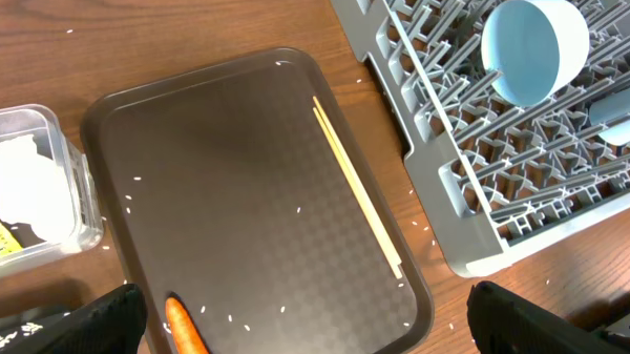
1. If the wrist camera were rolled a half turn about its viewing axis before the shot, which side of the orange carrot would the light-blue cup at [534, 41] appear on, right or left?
left
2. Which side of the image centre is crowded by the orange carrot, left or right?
left
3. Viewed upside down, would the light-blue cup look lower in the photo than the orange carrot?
yes
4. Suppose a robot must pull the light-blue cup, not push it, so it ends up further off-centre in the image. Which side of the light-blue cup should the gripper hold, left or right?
right
